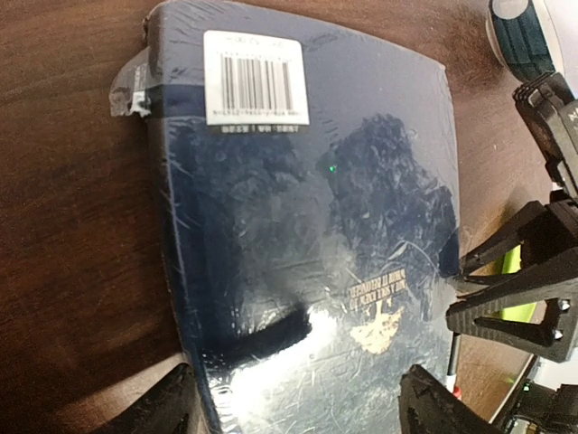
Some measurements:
The gripper's remaining advance to be level with the cover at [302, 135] is 0.038 metres.
In the wrist camera image, the vertical offset of the cover from the gripper's pointing line is 0.074 metres up.
